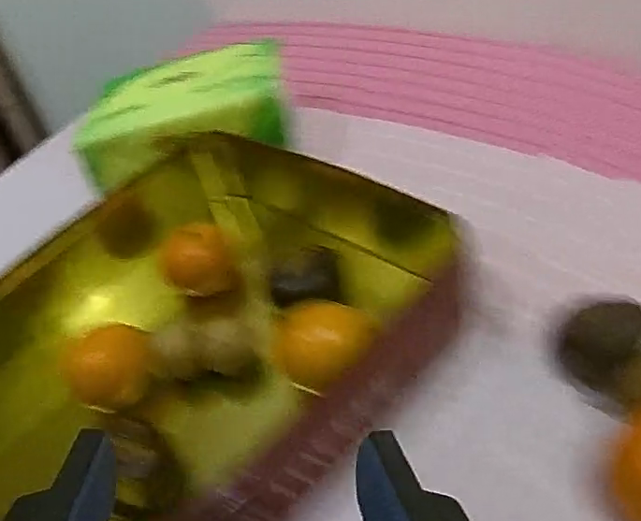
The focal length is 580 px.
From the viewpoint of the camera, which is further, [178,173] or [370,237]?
[178,173]

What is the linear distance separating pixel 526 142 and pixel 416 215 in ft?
0.454

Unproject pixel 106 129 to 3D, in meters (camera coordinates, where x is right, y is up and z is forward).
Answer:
(-0.126, 0.081, 0.324)

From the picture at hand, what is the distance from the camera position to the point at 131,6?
0.691 m

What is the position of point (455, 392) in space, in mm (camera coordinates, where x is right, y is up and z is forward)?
(54, -51, 219)

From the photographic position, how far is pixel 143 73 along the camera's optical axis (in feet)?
1.199

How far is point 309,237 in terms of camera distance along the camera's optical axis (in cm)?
30.0

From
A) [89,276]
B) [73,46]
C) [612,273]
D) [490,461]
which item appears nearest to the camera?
[490,461]

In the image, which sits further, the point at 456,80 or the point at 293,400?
the point at 456,80

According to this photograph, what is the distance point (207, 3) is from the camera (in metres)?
0.609

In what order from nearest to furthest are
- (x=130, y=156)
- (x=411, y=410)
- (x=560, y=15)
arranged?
(x=411, y=410) < (x=130, y=156) < (x=560, y=15)

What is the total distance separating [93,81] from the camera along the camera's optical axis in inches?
35.12

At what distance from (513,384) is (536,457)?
3.3 centimetres

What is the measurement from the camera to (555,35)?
0.403 metres

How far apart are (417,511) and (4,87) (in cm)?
121.0

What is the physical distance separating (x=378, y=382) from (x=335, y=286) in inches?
2.66

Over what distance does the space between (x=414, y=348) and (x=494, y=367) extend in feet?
0.144

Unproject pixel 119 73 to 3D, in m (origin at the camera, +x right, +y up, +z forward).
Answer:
(-0.302, 0.294, 0.822)

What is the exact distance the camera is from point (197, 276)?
0.269 meters

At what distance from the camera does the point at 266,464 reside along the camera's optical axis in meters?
0.162

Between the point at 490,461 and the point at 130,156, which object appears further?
the point at 130,156

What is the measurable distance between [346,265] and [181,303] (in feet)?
0.281

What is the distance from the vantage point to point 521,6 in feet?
1.325
